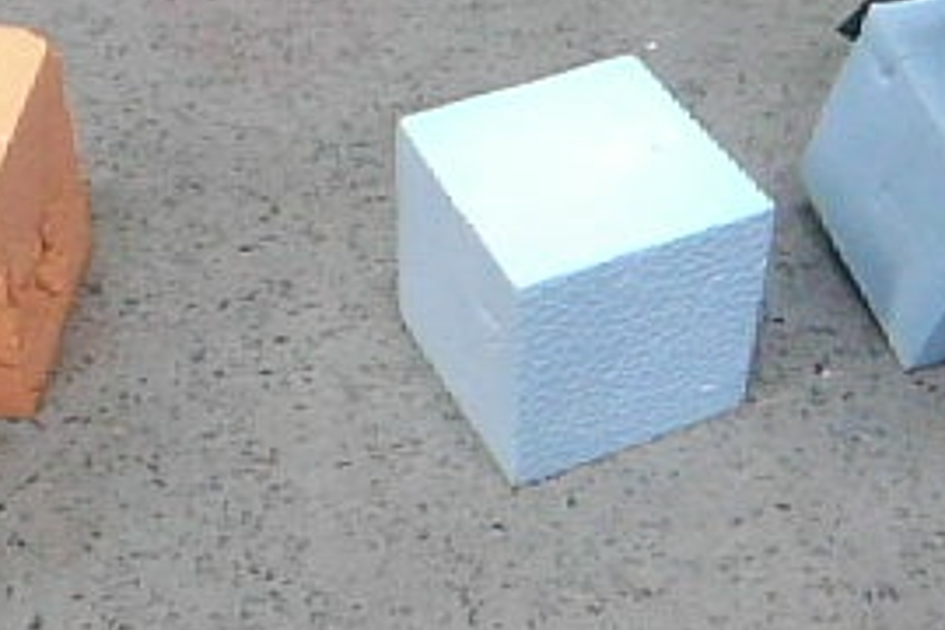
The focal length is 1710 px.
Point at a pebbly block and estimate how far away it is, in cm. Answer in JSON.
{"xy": [582, 239], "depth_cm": 33.8}
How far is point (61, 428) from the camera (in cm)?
37.6
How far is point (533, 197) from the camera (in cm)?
34.6
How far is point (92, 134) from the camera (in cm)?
44.8
